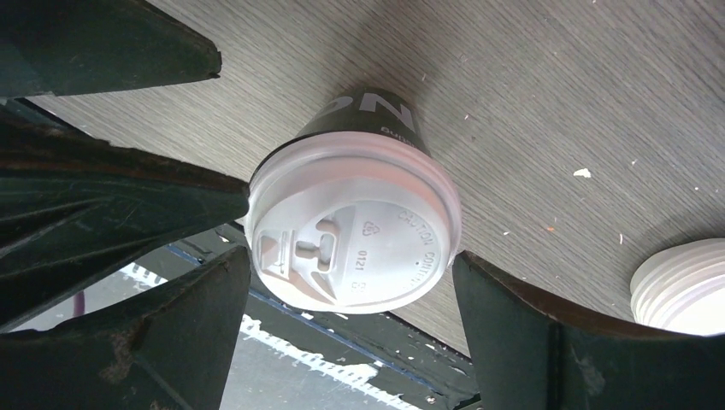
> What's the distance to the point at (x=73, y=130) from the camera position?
It's 26.0 cm away.
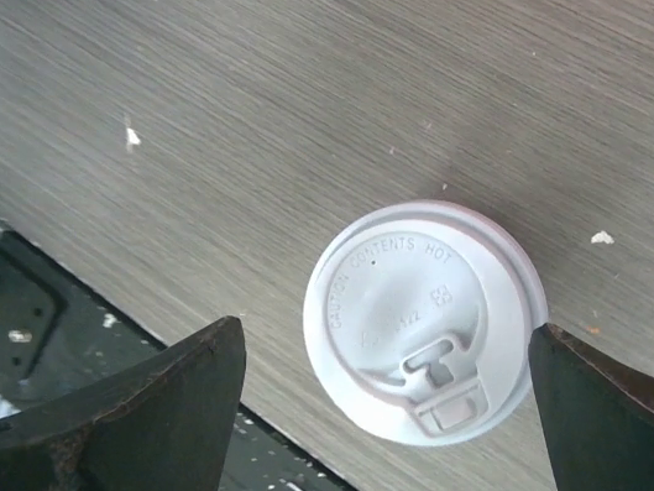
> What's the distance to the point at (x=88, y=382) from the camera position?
It's 37.1 cm away.
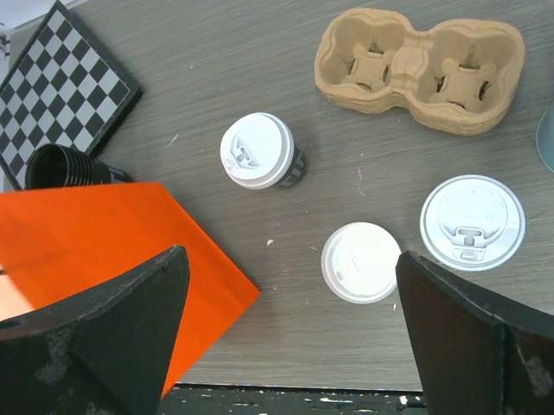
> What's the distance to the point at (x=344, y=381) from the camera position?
It's 45.5 cm away.
